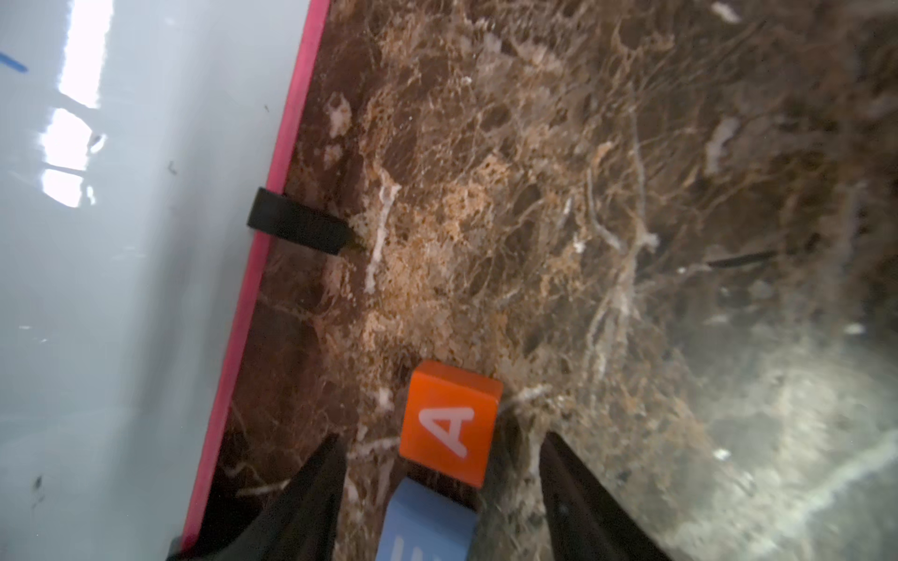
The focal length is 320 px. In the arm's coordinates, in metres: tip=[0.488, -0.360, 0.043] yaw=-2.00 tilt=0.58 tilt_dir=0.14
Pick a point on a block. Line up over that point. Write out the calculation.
Block: at (453, 398)
Going straight down, the gripper lands at: (450, 436)
Error right in the picture ≈ 0.001 m
Error up in the picture ≈ 0.012 m
Picture right, in the arm's axes = (cos(yaw), sin(yaw)) = (cos(-2.00), sin(-2.00)) = (-0.416, -0.909)
Picture up, in the arm's axes = (-sin(yaw), cos(yaw)) = (0.909, -0.416)
Move = error right × picture right + error up × picture up = 0.001 × (-0.416, -0.909) + 0.012 × (0.909, -0.416) = (0.010, -0.006) m
Goal = tip + move = (0.488, -0.360) + (0.010, -0.006) = (0.498, -0.366) m
Distance to move = √(0.010² + (-0.006)²) = 0.012 m
Lined up to begin with (within 0.02 m)? 0.012 < 0.02, so yes
